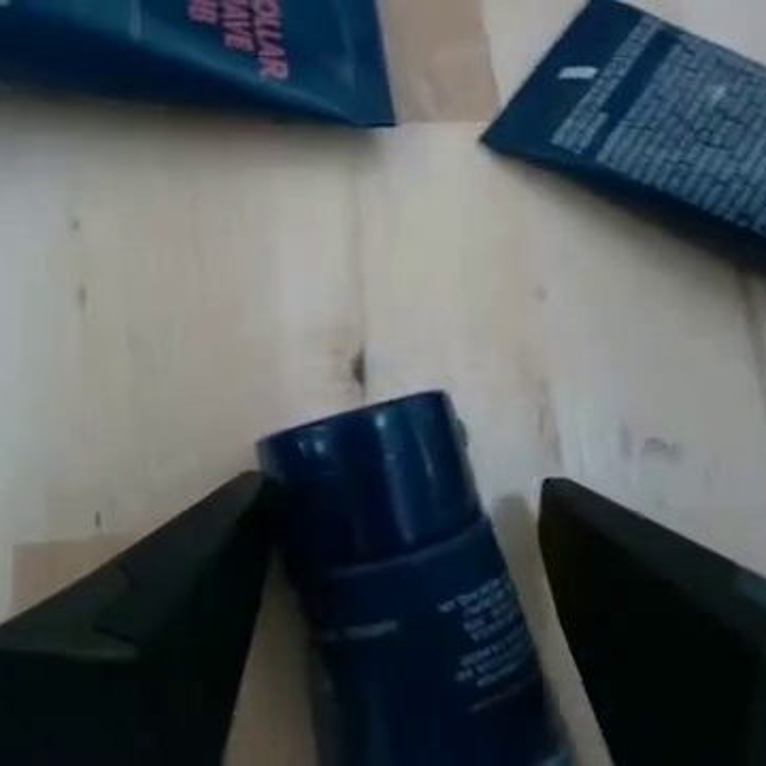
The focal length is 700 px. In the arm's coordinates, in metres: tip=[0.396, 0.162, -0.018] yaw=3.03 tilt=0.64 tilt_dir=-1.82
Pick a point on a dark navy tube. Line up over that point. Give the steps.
Dark navy tube: pixel (435, 681)
Spot straight below the gripper: (406, 504)
Offset right in the picture ≈ -0.001 m
Offset up in the picture ≈ -0.023 m
Picture right, in the arm's axes = (cos(yaw), sin(yaw)) = (cos(3.03), sin(3.03)) = (-0.994, 0.111)
Picture up, in the arm's axes = (-sin(yaw), cos(yaw)) = (-0.111, -0.994)
Move = offset right × picture right + offset up × picture up = -0.001 × (-0.994, 0.111) + (-0.023) × (-0.111, -0.994) = (0.004, 0.023) m
Target = tip + move = (0.396, 0.162) + (0.004, 0.023) = (0.400, 0.185) m
Distance to move = √(0.004² + 0.023²) = 0.023 m
Already lined up (within 0.02 m)? 0.023 ≥ 0.02, so no
